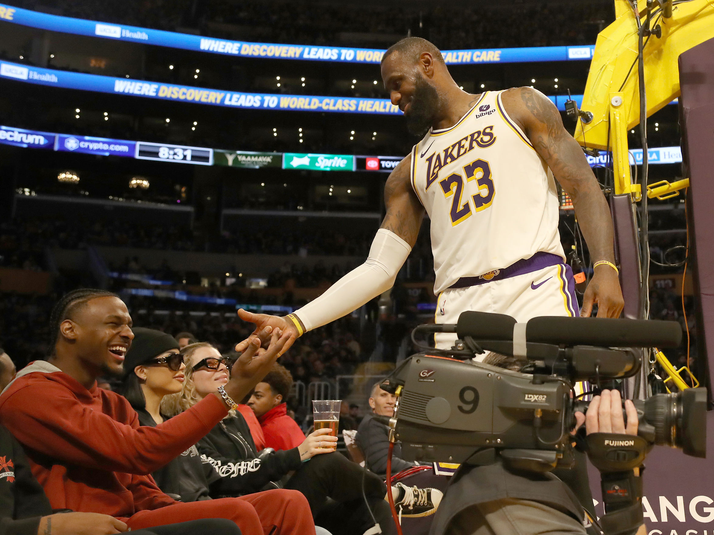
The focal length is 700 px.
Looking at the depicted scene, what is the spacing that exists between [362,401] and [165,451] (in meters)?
10.4

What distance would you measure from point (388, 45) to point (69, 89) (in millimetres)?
10413

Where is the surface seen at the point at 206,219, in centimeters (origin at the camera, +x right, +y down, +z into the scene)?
(-513, -164, 2386)

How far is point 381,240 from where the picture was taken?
2.68 m

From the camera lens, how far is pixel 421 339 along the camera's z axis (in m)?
12.6

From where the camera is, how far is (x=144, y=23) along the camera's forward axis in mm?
23025

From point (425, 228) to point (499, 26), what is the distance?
7.21 meters

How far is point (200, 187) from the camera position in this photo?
24.1m

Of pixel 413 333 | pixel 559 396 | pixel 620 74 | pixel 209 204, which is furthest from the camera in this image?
pixel 209 204

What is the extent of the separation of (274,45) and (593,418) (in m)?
22.2

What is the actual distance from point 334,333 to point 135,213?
9906mm

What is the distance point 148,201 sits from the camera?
2356 cm

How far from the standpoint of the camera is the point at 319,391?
1263 cm

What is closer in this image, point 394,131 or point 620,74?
point 620,74

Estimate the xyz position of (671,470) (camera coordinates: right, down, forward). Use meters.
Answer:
(1.49, 0.97, 3.30)

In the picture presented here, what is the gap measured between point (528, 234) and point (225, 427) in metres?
2.31

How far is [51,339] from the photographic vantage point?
2.67 m

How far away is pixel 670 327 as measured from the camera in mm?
1347

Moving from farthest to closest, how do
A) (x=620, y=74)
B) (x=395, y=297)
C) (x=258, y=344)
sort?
(x=395, y=297) → (x=620, y=74) → (x=258, y=344)

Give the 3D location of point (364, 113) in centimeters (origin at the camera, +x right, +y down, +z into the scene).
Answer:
(25, -507, 2303)

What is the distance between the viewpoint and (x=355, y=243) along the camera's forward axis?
74.1 feet

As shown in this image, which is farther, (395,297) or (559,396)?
(395,297)

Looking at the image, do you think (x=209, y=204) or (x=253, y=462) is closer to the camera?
(x=253, y=462)
